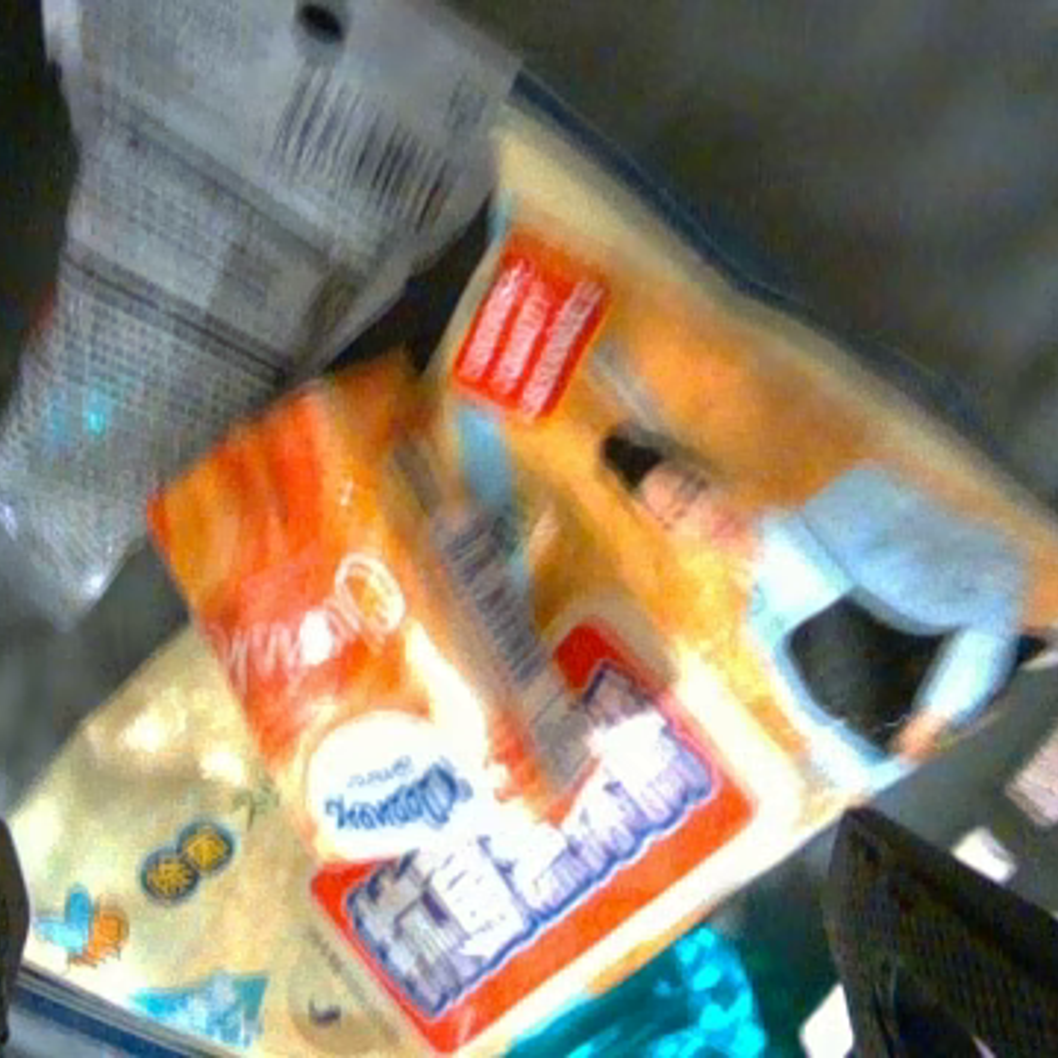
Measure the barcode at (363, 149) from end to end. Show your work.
True size ~ 3.1 cm
Endpoints: (286, 106), (445, 195)
Apparent size = sqrt((445 - 286)**2 + (195 - 106)**2) = 182 px
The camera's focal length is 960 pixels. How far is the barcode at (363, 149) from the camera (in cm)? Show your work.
Depth = focal length * true size / apparent size = 960 * 3.1 / 182 = 16.4 cm
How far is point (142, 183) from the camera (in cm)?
15.0
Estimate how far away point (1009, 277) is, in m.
0.169
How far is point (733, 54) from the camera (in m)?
0.159
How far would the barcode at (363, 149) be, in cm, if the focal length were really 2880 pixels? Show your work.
Depth = focal length * true size / apparent size = 2880 * 3.1 / 182 = 49.1 cm
